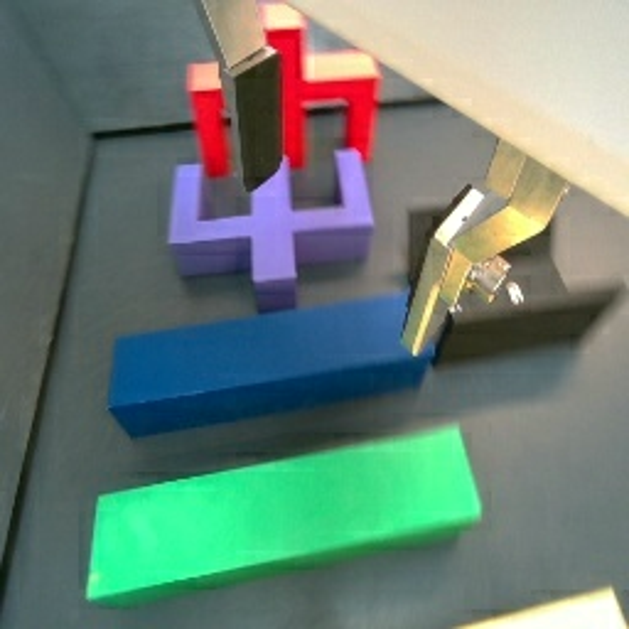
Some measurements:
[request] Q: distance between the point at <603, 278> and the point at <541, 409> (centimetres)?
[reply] ~11.7 centimetres
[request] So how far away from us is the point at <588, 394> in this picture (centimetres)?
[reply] ~26.7 centimetres
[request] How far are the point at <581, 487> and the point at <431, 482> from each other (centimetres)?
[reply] ~11.3 centimetres
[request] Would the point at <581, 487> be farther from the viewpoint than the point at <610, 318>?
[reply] no
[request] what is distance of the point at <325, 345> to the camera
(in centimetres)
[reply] ~24.0 centimetres
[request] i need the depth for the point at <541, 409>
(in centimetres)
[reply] ~26.2 centimetres
